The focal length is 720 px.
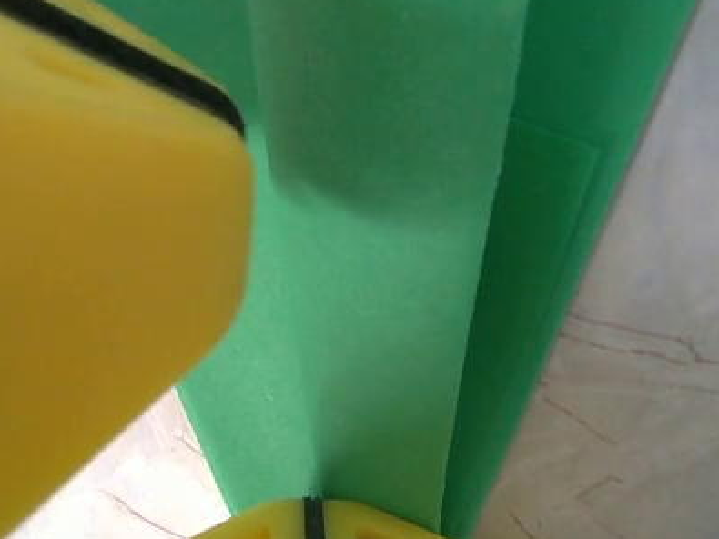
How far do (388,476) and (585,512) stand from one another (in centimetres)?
2.2

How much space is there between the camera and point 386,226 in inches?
3.10

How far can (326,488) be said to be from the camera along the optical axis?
90 millimetres

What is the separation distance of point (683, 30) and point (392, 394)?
46mm

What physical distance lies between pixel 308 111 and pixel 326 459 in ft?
0.139

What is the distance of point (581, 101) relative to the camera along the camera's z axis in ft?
0.223

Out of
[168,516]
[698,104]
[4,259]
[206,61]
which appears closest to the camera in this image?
[4,259]

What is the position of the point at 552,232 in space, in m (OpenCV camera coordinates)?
(0.019, -0.004, 0.072)

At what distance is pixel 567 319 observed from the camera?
7.3 cm

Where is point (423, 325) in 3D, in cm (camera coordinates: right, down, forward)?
(0.7, 0.6, 7.9)

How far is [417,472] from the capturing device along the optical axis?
0.083 metres

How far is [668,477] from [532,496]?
0.014 meters

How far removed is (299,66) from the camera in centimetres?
8.0

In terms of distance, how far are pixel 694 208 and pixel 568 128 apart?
0.043ft

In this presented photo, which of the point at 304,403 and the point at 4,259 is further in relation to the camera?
the point at 304,403

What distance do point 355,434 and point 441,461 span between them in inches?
0.42

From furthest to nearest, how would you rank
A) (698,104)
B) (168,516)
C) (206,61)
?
(168,516)
(206,61)
(698,104)

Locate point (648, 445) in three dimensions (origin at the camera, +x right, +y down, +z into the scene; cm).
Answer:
(2.8, 1.7, 7.1)

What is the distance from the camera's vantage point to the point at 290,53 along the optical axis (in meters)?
0.080

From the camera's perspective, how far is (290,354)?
89mm

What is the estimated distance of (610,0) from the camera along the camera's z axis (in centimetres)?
6.5

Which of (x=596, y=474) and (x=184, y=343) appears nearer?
(x=184, y=343)
